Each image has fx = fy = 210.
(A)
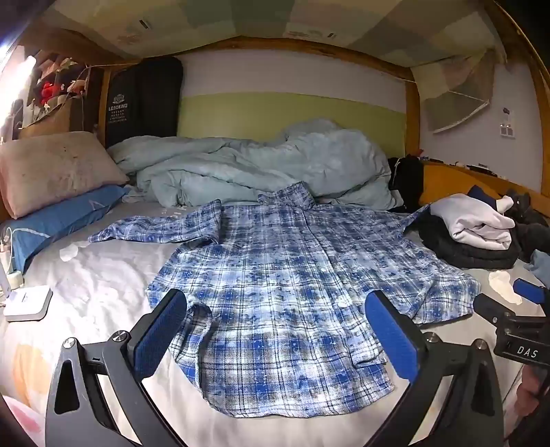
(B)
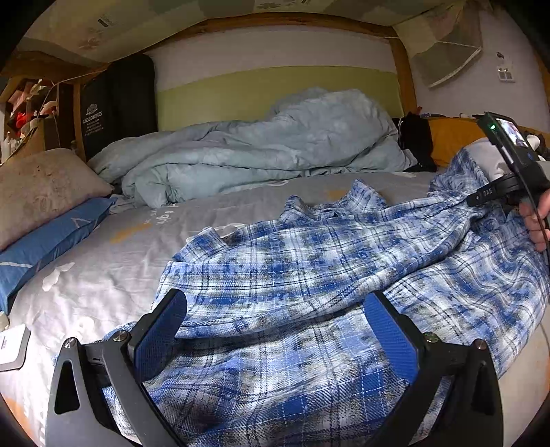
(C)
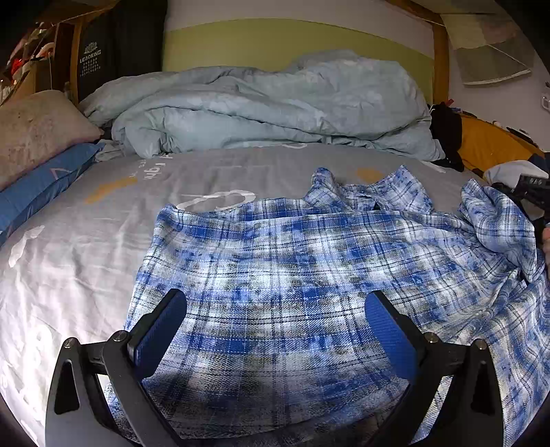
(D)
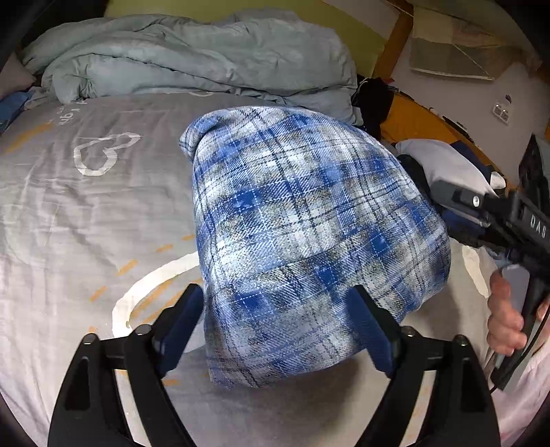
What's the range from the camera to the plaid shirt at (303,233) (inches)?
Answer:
4 in
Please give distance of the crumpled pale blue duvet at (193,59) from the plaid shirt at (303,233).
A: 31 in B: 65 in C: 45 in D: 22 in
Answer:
D
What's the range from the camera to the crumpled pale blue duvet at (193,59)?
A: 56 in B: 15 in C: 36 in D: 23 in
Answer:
B
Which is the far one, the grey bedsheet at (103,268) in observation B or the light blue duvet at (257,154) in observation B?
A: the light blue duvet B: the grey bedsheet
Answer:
A
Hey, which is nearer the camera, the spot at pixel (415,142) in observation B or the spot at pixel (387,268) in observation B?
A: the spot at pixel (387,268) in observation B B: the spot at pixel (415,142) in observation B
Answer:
A
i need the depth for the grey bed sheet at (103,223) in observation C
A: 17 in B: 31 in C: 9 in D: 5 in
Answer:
C
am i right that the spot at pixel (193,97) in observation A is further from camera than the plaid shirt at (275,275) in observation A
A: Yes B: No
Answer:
A
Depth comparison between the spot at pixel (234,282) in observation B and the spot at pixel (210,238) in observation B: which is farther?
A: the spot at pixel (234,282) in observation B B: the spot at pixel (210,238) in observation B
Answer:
B
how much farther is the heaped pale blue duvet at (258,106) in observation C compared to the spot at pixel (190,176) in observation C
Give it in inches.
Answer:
3 in
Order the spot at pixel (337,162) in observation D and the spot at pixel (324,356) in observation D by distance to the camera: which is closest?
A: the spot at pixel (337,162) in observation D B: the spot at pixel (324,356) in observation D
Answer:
B
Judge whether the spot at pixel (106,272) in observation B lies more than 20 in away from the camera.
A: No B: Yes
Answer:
A
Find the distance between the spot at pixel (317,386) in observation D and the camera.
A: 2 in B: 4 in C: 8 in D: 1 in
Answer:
B
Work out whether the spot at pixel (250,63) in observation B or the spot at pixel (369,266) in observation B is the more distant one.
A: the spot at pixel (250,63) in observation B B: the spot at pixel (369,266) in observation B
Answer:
A
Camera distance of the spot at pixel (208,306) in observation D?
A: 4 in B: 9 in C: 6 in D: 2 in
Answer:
A
